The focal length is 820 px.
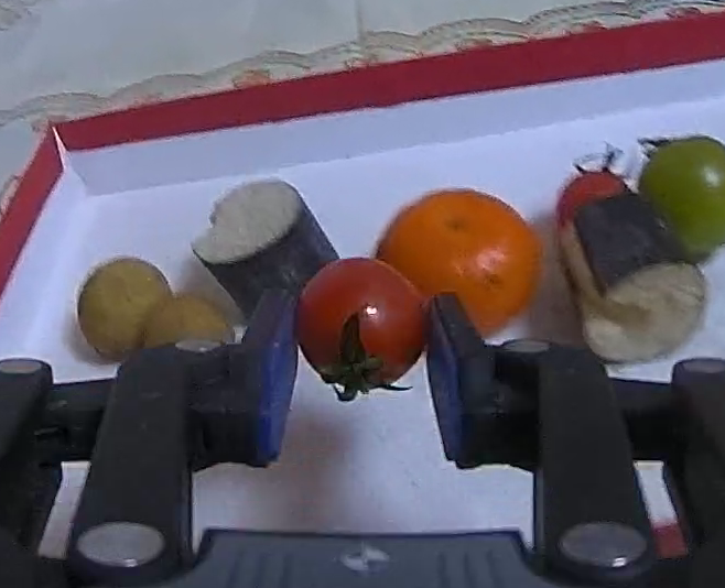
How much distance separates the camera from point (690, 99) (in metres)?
0.29

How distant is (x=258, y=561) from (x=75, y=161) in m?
0.27

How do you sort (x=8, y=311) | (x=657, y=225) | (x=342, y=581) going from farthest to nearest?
(x=8, y=311), (x=657, y=225), (x=342, y=581)

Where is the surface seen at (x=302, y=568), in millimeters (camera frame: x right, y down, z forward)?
(-5, 23, 65)

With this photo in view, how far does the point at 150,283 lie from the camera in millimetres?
236

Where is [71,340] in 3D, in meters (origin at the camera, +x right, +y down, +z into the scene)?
(-0.094, 0.018, 0.256)

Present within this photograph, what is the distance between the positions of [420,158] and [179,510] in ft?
0.78

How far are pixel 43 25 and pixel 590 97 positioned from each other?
0.35 meters

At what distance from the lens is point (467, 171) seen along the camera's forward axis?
28.5 cm

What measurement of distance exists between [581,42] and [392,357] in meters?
0.19

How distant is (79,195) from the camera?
0.31m

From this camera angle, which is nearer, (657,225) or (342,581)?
(342,581)

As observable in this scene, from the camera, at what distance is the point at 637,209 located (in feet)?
0.69

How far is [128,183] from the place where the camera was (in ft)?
1.02

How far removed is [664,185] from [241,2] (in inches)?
11.72

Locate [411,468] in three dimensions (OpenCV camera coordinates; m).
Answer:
(0.012, 0.044, 0.204)

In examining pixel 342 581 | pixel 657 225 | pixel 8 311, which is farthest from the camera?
pixel 8 311

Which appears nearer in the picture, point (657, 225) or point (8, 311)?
point (657, 225)

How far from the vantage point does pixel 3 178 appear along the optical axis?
338 mm

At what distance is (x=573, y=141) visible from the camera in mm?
286

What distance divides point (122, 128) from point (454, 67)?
127 millimetres

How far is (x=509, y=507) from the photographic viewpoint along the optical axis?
190 mm
